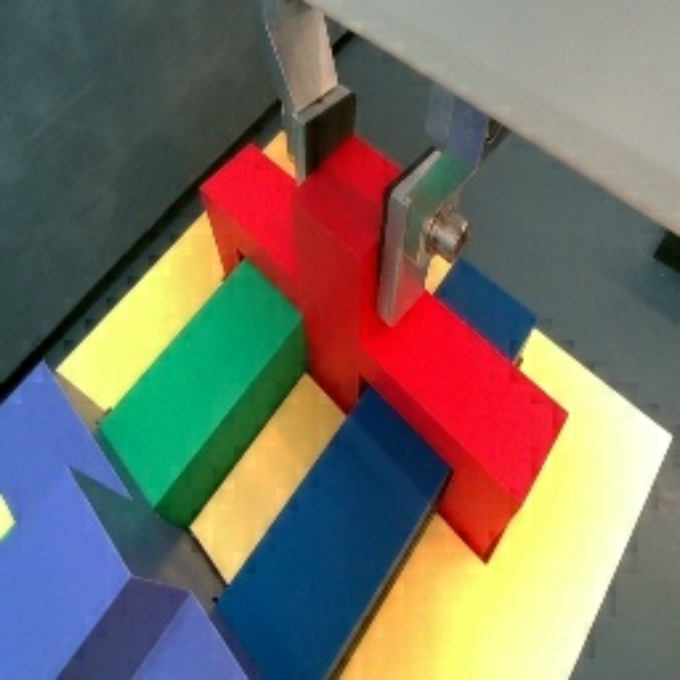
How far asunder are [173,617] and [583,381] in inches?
6.78

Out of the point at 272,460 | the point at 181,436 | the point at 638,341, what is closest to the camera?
the point at 181,436

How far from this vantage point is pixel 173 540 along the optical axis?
14.6cm

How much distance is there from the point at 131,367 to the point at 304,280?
0.106 metres

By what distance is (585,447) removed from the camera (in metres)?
0.168

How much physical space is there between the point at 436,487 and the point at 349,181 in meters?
0.080

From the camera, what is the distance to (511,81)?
0.191ft

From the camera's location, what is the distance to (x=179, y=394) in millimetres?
164

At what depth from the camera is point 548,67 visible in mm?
54

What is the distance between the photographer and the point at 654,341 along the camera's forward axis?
23.9cm

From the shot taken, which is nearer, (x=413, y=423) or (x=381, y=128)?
(x=413, y=423)

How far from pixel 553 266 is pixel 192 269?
0.221 metres

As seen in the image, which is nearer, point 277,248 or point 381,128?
point 277,248

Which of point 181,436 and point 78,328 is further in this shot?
point 78,328

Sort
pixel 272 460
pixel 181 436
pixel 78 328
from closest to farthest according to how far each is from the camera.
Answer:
pixel 181 436 < pixel 272 460 < pixel 78 328

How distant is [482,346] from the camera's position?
0.142 meters

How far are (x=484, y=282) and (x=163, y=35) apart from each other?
0.869 feet

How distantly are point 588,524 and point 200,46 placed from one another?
1.077 ft

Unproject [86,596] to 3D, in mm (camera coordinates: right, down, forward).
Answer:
(-56, 43, 94)

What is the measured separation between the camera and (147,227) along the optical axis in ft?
0.983

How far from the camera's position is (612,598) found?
194mm

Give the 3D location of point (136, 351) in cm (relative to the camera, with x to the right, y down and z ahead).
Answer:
(-9.8, 0.3, 20.7)

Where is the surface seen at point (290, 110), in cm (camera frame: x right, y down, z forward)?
(-1.2, -5.2, 12.4)
